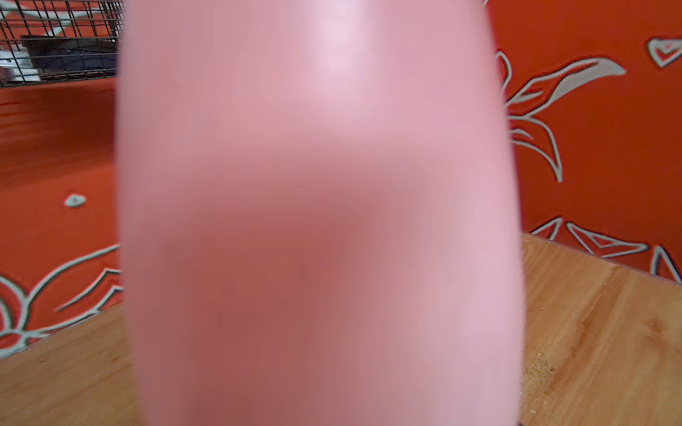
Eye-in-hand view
Q: Which is the far one, the spot at <517, 0> or the spot at <653, 94>? Reply in plain English.
A: the spot at <517, 0>
Q: Estimate depth: the spot at <588, 56>. Reply in plain English.
A: About 18 inches from the camera.
Q: What depth would a depth sensor at the camera report for the spot at <547, 262>? Reply in plain English.
A: 18 inches.
Q: how far away is the spot at <655, 16> from the camera in this shot
Reply in plain English.
A: Around 16 inches.
Q: Can you tell if the spot at <524, 61> is more than 40 inches away from the camera?
A: No.
